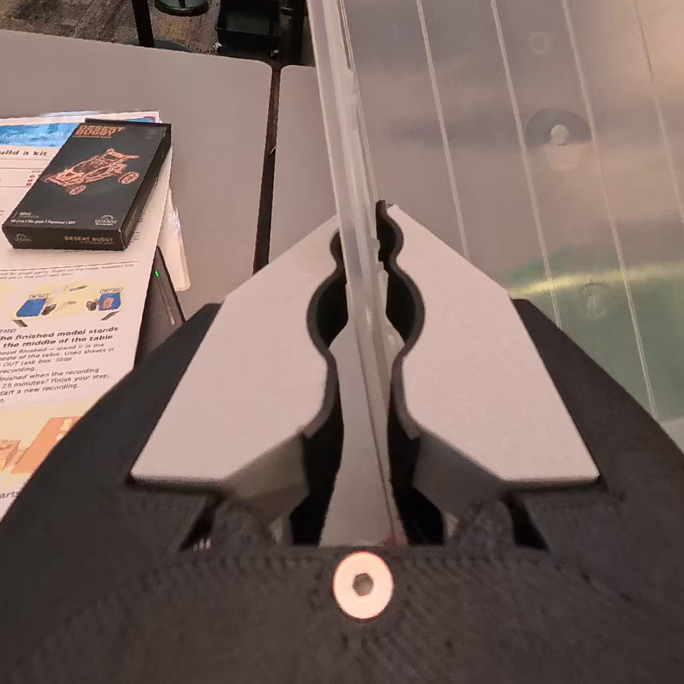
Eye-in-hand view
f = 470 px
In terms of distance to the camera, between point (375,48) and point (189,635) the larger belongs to point (375,48).
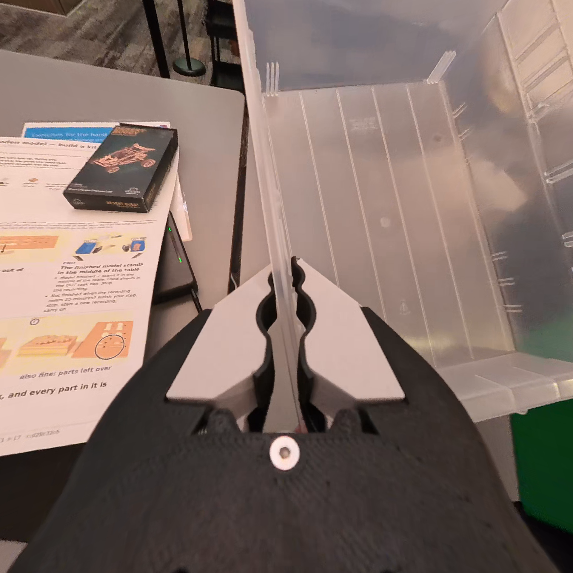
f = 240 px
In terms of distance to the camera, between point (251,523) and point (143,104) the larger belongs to point (143,104).
